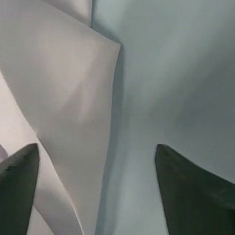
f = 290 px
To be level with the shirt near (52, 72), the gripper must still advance 36 mm.
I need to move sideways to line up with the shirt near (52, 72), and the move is 24 mm left.
